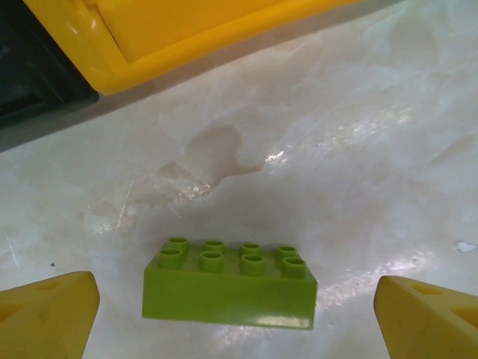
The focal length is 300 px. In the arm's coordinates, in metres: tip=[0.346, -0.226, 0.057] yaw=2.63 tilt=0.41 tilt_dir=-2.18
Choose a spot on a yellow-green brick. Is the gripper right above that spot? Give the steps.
Yellow-green brick: pixel (228, 288)
Spot straight below the gripper: (235, 275)
Error right in the image ≈ -0.002 m
Error up in the image ≈ -0.005 m
Image right, in the arm's axes = (cos(yaw), sin(yaw)) = (cos(2.63), sin(2.63)) = (-0.872, 0.490)
Image up, in the arm's axes = (-sin(yaw), cos(yaw)) = (-0.490, -0.872)
Move = error right × image right + error up × image up = -0.002 × (-0.872, 0.490) + (-0.005) × (-0.490, -0.872) = (0.004, 0.003) m
New position = tip + move = (0.346, -0.226) + (0.004, 0.003) = (0.350, -0.223) m
Distance to move = √(0.004² + 0.003²) = 0.005 m
Lined up (within 0.02 m)? 0.005 < 0.02, so yes
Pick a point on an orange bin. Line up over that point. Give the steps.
Orange bin: pixel (187, 30)
Spot straight below the gripper: (235, 275)
Error right in the image ≈ -0.016 m
Error up in the image ≈ 0.083 m
Image right, in the arm's axes = (cos(yaw), sin(yaw)) = (cos(2.63), sin(2.63)) = (-0.872, 0.490)
Image up, in the arm's axes = (-sin(yaw), cos(yaw)) = (-0.490, -0.872)
Move = error right × image right + error up × image up = -0.016 × (-0.872, 0.490) + 0.083 × (-0.490, -0.872) = (-0.027, -0.080) m
New position = tip + move = (0.346, -0.226) + (-0.027, -0.080) = (0.319, -0.306) m
Distance to move = √((-0.027)² + (-0.080)²) = 0.084 m
Lined up before moving (within 0.02 m)? 0.084 ≥ 0.02, so no
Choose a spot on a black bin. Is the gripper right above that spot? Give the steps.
Black bin: pixel (33, 82)
Spot straight below the gripper: (235, 275)
Error right in the image ≈ -0.064 m
Error up in the image ≈ 0.066 m
Image right, in the arm's axes = (cos(yaw), sin(yaw)) = (cos(2.63), sin(2.63)) = (-0.872, 0.490)
Image up, in the arm's axes = (-sin(yaw), cos(yaw)) = (-0.490, -0.872)
Move = error right × image right + error up × image up = -0.064 × (-0.872, 0.490) + 0.066 × (-0.490, -0.872) = (0.023, -0.089) m
New position = tip + move = (0.346, -0.226) + (0.023, -0.089) = (0.369, -0.315) m
Distance to move = √(0.023² + (-0.089)²) = 0.092 m
Lined up (within 0.02 m)? 0.092 ≥ 0.02, so no
